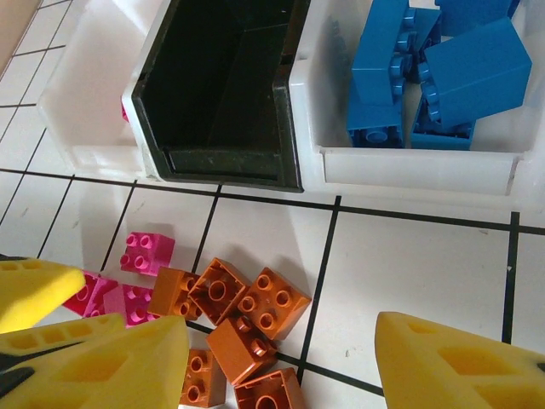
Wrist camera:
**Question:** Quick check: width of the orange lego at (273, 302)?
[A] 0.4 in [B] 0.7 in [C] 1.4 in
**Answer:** C

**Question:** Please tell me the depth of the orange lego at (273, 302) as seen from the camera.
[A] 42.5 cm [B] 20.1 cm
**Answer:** B

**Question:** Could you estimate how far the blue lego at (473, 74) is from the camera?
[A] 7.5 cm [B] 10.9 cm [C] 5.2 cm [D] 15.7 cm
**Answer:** D

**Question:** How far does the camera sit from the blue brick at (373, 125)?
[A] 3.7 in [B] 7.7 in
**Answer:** B

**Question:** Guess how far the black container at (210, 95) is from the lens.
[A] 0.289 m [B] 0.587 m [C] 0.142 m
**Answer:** A

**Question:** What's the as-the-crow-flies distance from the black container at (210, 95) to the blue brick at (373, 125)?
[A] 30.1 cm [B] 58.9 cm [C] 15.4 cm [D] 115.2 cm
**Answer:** C

